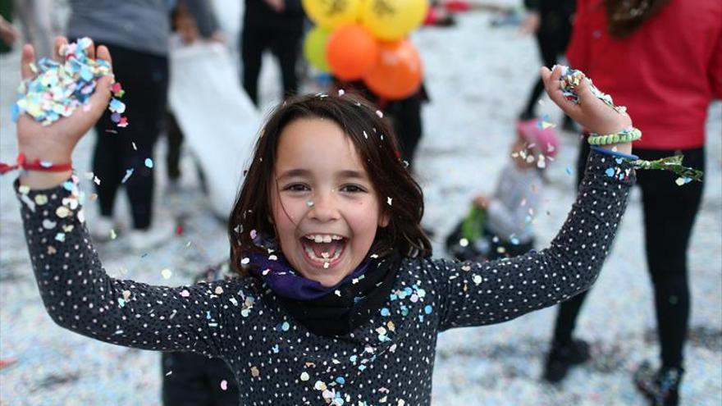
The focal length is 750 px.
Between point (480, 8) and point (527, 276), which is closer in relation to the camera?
point (527, 276)

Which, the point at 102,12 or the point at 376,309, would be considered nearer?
the point at 376,309

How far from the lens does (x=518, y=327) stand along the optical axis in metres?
2.60

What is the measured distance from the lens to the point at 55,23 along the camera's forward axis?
5277 mm

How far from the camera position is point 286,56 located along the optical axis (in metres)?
3.93

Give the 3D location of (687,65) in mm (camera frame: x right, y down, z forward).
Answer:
(816, -345, 1868)

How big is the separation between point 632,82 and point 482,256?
3.24 ft

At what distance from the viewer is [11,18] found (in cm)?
471

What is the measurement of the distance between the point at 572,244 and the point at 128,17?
2.05 m

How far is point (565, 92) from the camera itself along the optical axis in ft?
3.64

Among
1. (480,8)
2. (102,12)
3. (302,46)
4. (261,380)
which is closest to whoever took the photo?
(261,380)

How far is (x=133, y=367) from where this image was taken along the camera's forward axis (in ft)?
7.51

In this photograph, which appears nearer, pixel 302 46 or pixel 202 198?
pixel 202 198

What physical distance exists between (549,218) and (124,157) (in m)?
1.91

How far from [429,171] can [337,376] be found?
3.02 meters

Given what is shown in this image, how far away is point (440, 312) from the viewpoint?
118 centimetres

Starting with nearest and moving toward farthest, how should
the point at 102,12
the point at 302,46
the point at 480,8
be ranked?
1. the point at 102,12
2. the point at 302,46
3. the point at 480,8

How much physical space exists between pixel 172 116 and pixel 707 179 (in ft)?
9.11

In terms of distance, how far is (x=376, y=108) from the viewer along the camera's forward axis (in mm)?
1263

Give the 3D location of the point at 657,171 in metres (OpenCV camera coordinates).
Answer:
(0.76, -0.08, 1.92)

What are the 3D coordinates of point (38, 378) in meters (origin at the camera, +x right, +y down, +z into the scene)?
(-0.95, 0.52, 2.21)

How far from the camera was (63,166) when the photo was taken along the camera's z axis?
850 millimetres

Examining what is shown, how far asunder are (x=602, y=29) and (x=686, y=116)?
0.33 m
